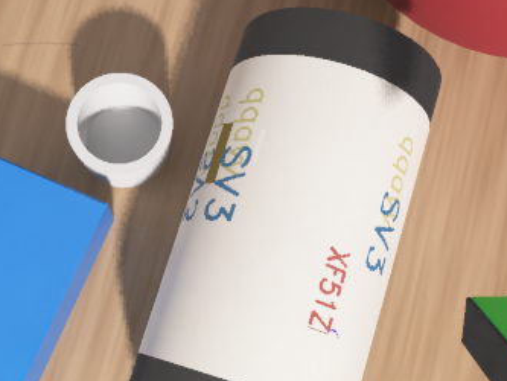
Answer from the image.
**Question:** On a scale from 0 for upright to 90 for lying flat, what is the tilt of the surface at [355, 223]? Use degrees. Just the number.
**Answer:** 65

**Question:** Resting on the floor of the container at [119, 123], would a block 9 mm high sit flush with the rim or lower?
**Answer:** Yes

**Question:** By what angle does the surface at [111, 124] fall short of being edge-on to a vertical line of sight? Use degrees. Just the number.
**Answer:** 90

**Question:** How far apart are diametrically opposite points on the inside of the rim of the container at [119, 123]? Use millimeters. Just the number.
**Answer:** 27

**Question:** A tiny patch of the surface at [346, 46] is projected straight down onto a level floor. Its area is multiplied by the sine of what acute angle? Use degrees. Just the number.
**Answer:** 85

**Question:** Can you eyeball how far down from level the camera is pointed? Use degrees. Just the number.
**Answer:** 75

